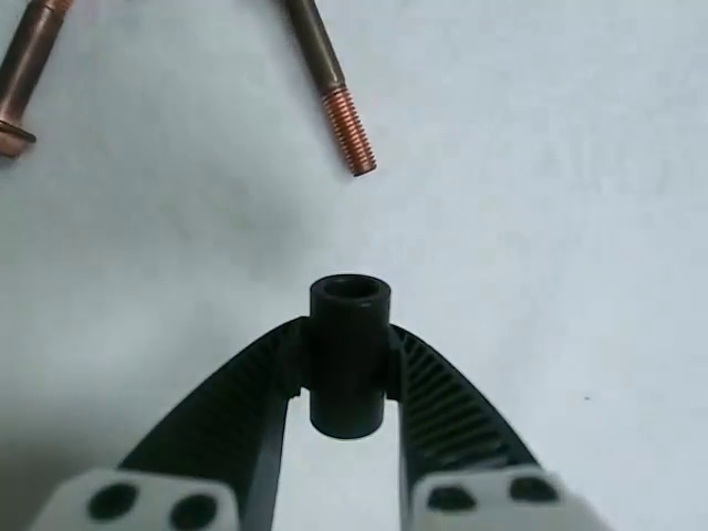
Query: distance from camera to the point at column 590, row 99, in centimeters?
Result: 17.7 centimeters
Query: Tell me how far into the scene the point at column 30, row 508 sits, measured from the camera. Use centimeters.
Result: 16.2 centimeters
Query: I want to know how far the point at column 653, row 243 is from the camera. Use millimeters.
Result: 184 millimeters
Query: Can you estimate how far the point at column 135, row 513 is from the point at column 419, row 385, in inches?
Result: 2.3 inches
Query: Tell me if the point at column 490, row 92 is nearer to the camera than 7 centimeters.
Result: No
